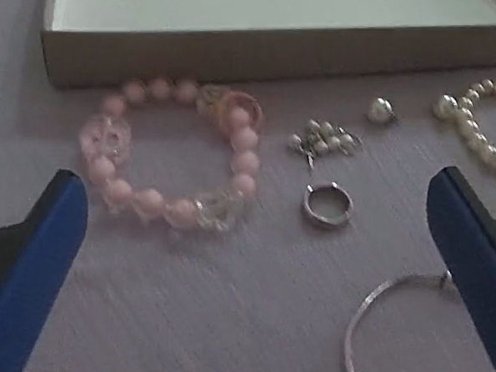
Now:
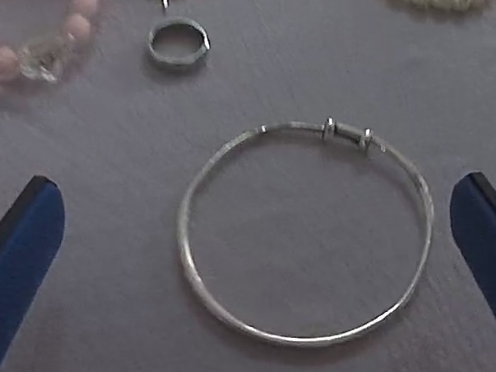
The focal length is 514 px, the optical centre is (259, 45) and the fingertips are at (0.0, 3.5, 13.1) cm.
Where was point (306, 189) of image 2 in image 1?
[432, 326]
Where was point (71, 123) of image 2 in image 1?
[245, 270]
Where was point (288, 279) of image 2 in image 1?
out of view
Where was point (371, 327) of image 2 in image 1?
out of view
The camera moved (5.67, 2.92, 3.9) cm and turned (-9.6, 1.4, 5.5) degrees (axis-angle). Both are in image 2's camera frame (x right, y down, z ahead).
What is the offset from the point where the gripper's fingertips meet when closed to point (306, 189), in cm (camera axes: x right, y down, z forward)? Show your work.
Match in image 1: (432, 326)
Lens distortion: too large to triangulate
Estimated depth: about 14.6 cm
Right of the camera = (x - centre x) * depth / focal length = (306 - 259) * 14.6 / 514 = 1.3 cm
Down from the camera = (y - centre y) * depth / focal length = (189 - 45) * 14.6 / 514 = 4.1 cm
Offset = (right, down, depth) - fingertips = (1.3, 4.1, 14.6) - (0.0, 3.5, 13.1) = (1.3, 0.6, 1.5) cm
Is that point where the fingertips would close? maybe
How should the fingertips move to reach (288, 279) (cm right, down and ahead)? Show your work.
Match in image 1: out of view, so can't triangulate
Estimated depth: about 12.6 cm
Right of the camera: about 0.8 cm
Down from the camera: about 6.2 cm
Offset = (right, down, depth) - fingertips = (0.8, 6.2, 12.6) - (0.0, 3.5, 13.1) = (0.8, 2.7, -0.5) cm
Is that point where the fingertips would close? no
